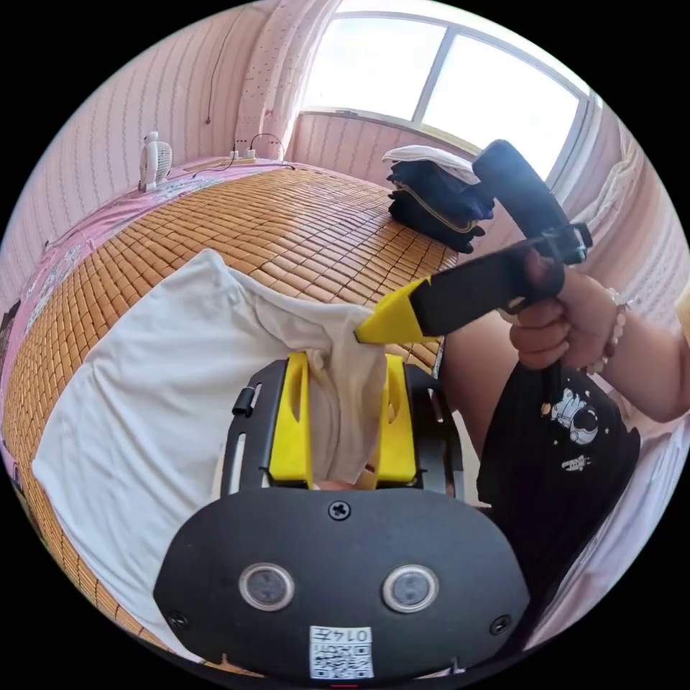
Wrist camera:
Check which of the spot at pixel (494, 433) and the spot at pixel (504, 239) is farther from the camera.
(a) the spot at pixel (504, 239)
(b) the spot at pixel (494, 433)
(a) the spot at pixel (504, 239)
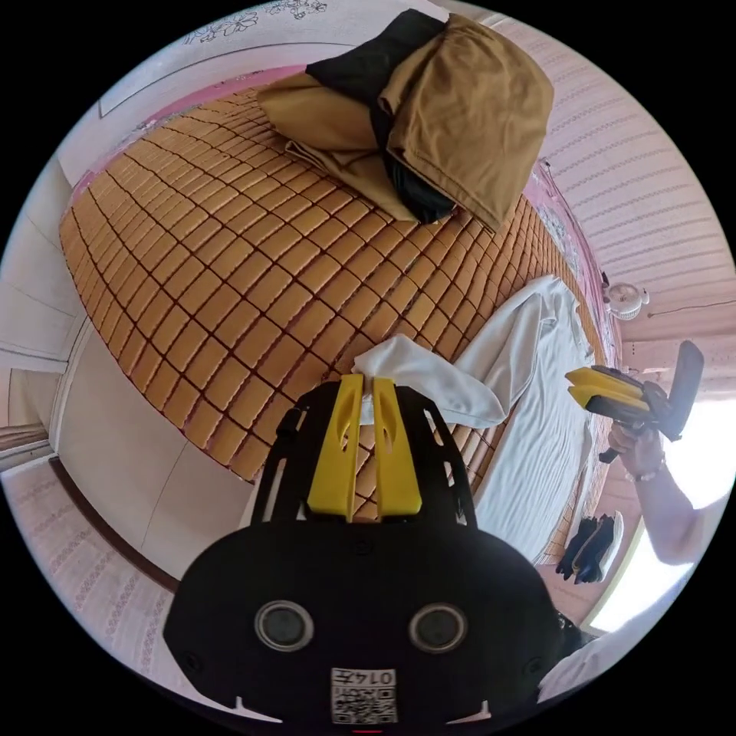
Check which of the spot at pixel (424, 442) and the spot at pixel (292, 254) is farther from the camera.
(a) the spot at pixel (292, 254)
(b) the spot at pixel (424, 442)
(a) the spot at pixel (292, 254)
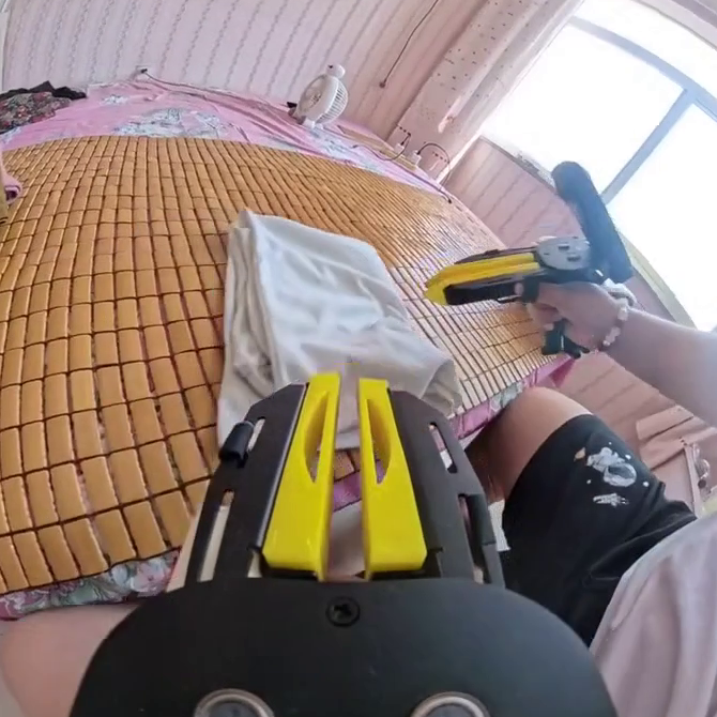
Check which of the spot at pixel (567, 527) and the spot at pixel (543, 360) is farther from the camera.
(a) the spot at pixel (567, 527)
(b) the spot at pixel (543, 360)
(b) the spot at pixel (543, 360)
